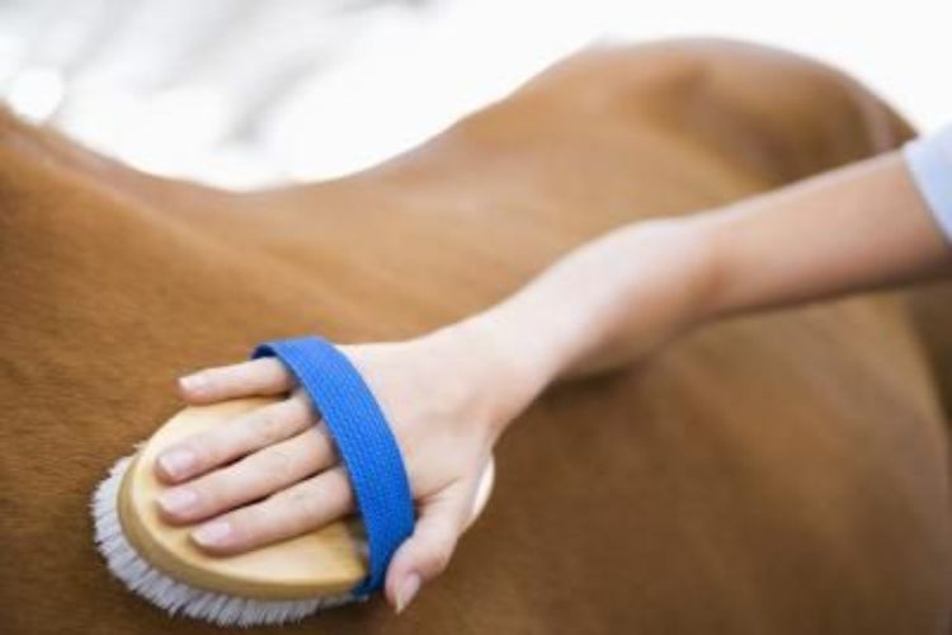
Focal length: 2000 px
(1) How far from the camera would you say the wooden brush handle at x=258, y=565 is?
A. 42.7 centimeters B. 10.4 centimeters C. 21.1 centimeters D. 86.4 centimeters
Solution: D
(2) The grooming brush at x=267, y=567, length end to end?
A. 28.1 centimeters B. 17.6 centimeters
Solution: B
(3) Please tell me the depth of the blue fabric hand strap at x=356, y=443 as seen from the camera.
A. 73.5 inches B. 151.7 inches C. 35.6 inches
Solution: C
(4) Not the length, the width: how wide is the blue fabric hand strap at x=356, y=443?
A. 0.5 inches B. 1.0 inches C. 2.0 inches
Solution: B
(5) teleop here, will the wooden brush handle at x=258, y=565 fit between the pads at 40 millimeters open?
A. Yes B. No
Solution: B
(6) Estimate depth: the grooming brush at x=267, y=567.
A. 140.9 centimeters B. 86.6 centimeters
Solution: B
